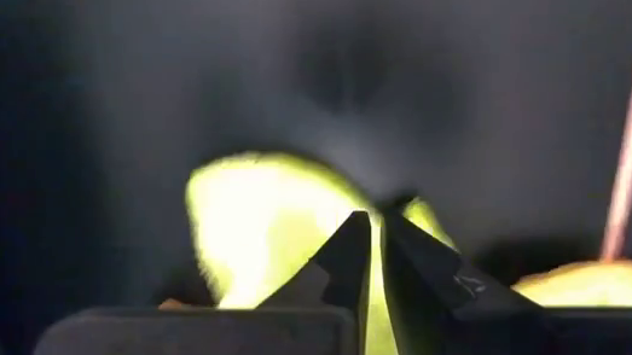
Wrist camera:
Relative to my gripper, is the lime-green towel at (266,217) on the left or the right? left
